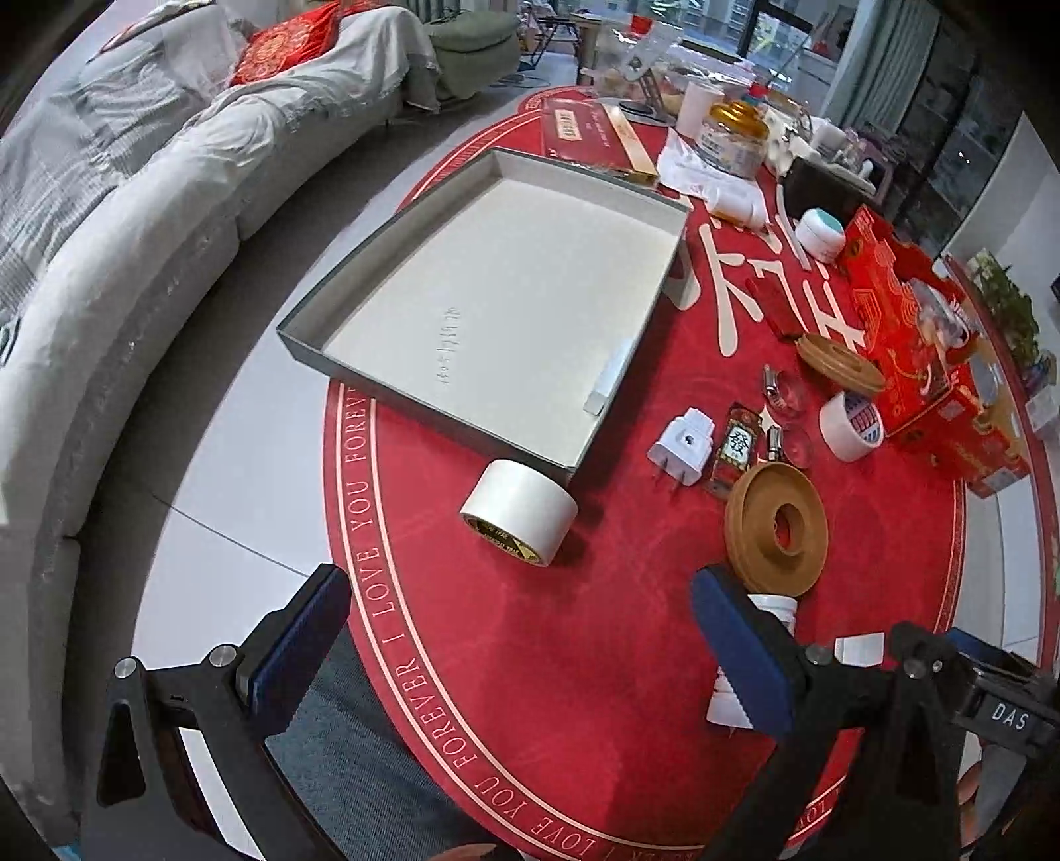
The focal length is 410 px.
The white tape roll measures 45 mm across.
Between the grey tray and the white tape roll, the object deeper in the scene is the grey tray.
